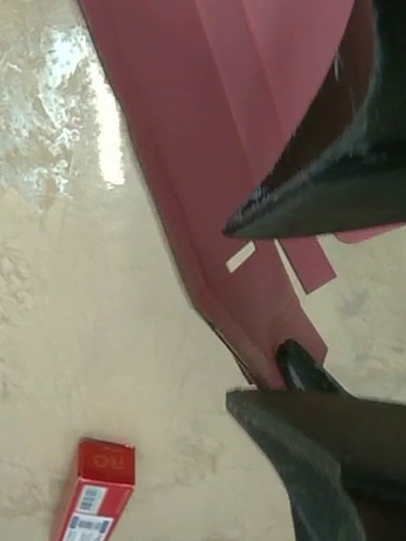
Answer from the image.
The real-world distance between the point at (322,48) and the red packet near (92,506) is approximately 15.6 inches.
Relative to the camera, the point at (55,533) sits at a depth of 20.9 inches.
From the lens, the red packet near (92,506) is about 18.7 inches away.
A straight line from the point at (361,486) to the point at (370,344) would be 14.2 inches long.
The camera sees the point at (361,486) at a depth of 2.7 inches.
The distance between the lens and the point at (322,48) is 10.3 inches.
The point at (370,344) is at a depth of 16.3 inches.
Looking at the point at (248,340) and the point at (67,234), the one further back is the point at (67,234).
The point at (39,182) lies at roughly 12.5 inches from the camera.
